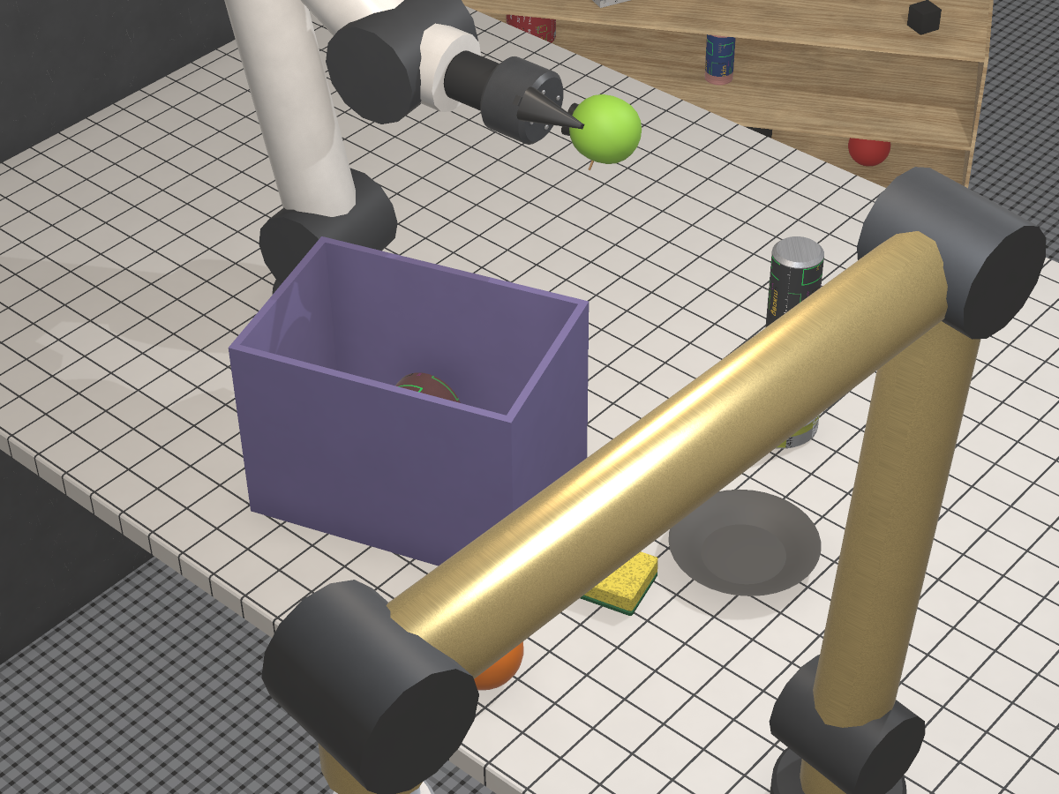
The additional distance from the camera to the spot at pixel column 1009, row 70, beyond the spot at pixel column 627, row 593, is 233 centimetres.
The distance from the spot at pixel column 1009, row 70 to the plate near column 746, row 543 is 254 centimetres.
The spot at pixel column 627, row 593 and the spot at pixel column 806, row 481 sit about 27 centimetres from each other.
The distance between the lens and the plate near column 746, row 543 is 205 centimetres.
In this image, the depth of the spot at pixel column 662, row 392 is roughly 224 centimetres.
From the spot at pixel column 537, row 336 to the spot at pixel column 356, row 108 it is 30 centimetres.
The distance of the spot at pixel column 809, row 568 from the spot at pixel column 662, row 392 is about 33 centimetres.
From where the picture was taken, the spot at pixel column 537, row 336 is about 205 centimetres away.
